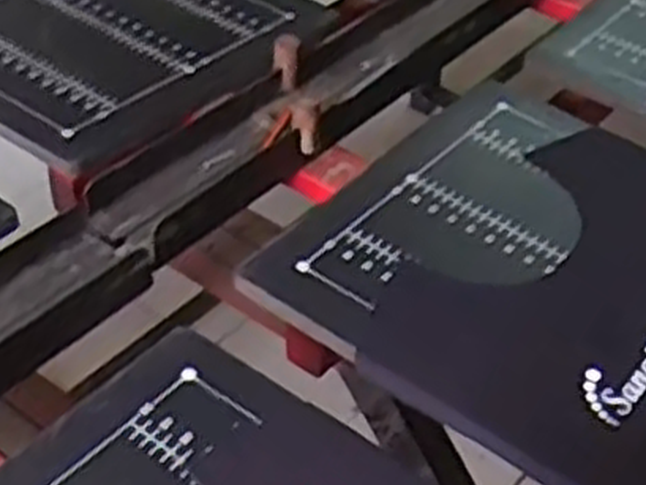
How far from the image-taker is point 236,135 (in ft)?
3.297

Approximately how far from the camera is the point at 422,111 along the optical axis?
2.637 metres

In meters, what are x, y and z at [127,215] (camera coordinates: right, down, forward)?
(-0.172, -0.023, 0.916)

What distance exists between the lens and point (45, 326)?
0.791m

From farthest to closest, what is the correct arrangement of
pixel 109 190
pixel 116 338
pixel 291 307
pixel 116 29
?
pixel 116 338, pixel 116 29, pixel 109 190, pixel 291 307

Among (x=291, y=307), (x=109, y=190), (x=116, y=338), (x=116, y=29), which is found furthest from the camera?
(x=116, y=338)

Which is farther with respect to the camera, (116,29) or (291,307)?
(116,29)

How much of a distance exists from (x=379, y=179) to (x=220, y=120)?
0.170 meters

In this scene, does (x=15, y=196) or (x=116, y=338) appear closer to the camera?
(x=15, y=196)

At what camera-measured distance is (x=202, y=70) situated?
1.069 metres

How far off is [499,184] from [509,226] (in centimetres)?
9.8

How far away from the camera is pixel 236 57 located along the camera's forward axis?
1.086 m

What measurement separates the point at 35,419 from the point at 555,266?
0.465 metres

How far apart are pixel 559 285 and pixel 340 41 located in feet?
1.278

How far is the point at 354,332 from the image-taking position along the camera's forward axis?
0.812 meters

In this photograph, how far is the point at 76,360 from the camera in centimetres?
185.4

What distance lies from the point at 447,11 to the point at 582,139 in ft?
0.728

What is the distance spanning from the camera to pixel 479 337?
83.6 cm

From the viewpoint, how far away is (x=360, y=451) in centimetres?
71.9

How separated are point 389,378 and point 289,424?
9.6 cm

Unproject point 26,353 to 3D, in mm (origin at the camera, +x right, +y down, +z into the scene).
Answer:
(-222, 83, 772)

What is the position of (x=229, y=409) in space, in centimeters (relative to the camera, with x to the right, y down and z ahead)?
(-6.8, 12.2, 74.3)

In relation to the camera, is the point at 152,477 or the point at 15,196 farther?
the point at 15,196
